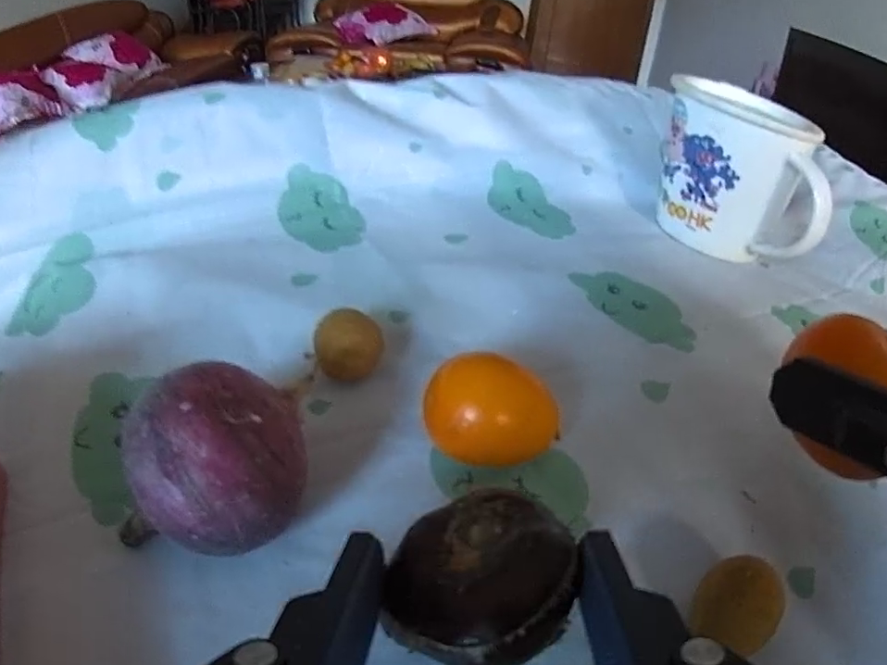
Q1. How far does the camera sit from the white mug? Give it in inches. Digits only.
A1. 10.4

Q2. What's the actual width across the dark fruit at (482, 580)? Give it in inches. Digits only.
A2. 1.5

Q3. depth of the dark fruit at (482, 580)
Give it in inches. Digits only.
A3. 4.3

